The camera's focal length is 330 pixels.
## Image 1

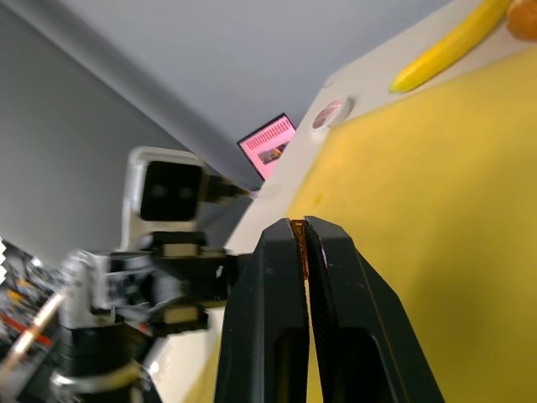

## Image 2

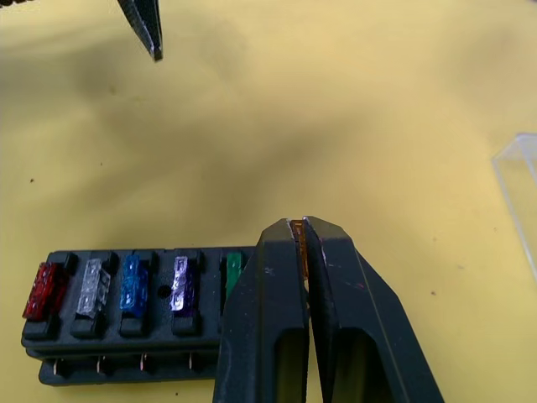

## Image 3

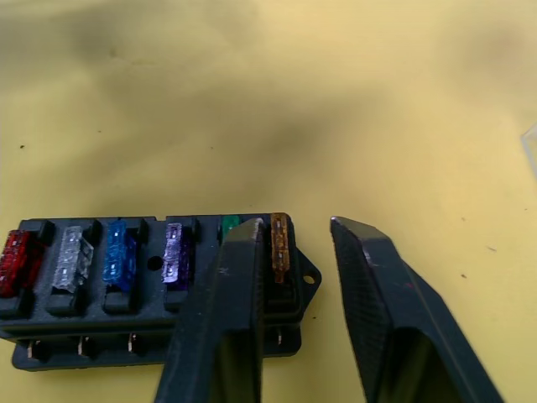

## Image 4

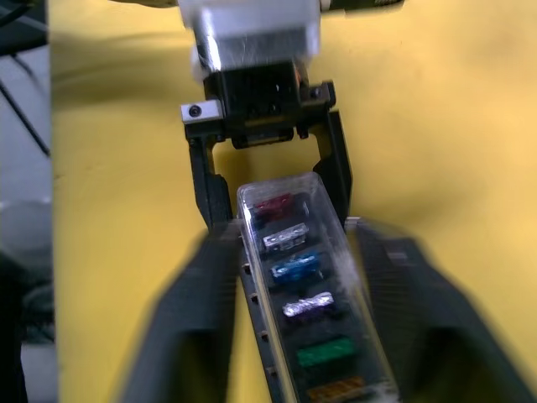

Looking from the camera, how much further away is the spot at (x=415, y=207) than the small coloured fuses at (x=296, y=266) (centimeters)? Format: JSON {"answer_cm": 4.8}
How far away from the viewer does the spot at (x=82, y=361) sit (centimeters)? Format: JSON {"answer_cm": 15.4}
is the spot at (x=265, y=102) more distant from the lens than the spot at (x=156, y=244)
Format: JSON {"answer": false}
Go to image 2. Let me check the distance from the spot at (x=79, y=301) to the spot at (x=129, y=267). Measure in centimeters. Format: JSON {"answer_cm": 1.8}
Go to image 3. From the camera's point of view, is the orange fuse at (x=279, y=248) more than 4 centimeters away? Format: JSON {"answer": true}
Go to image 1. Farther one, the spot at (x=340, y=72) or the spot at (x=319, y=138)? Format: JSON {"answer": "spot at (x=340, y=72)"}
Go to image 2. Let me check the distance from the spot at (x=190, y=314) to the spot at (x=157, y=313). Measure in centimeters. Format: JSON {"answer_cm": 1.3}
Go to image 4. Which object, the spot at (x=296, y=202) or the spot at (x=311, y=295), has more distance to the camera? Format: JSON {"answer": "spot at (x=296, y=202)"}
